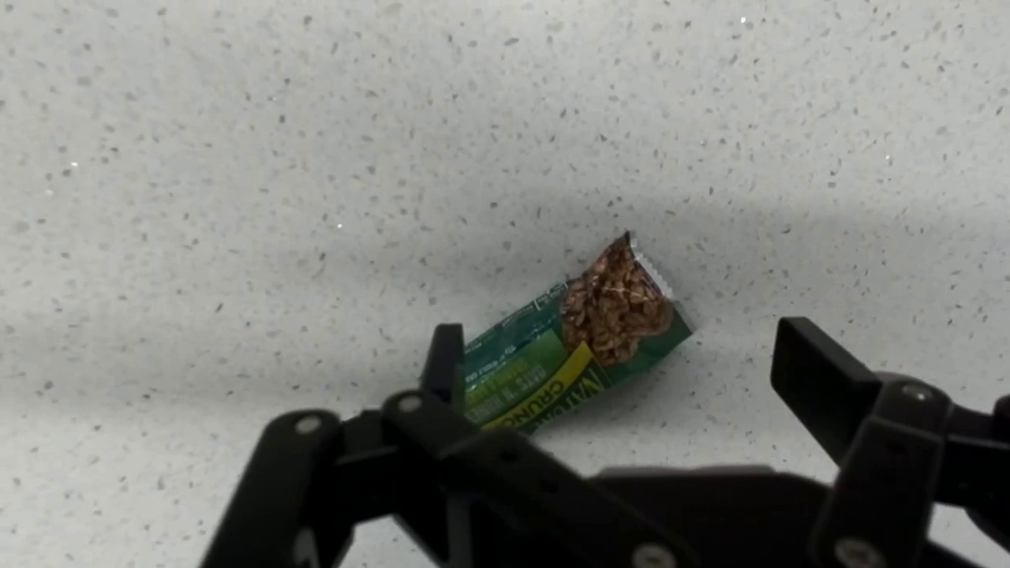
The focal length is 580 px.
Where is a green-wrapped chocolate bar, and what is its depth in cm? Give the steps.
Pixel: (597, 330)
Opposite edges: (532, 302), (596, 393)
Size in the image = √((596 - 532)² + (393 - 302)²) = 111 px
Actual size ≈ 4.0 cm
Distance from the camera = focal length · actual size / size in the image = 580 · 4.0 / 111 = 20.9 cm
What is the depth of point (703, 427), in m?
0.247
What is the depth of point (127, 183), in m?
0.184
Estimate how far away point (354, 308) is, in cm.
20.7
